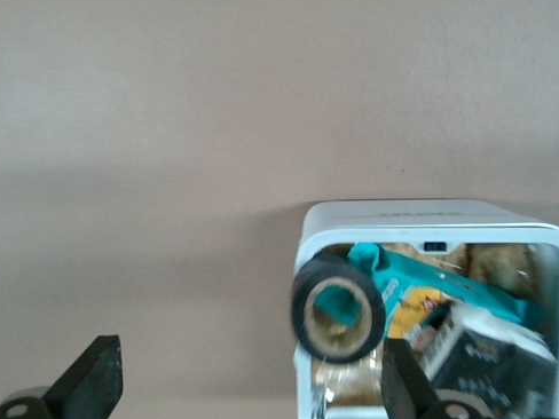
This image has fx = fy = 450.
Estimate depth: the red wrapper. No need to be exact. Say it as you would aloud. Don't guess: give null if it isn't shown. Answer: null
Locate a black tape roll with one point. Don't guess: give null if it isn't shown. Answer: (x=336, y=309)
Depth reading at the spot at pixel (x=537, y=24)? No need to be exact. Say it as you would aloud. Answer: thirty-one centimetres
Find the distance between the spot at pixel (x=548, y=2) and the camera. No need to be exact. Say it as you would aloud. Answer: thirty-one centimetres
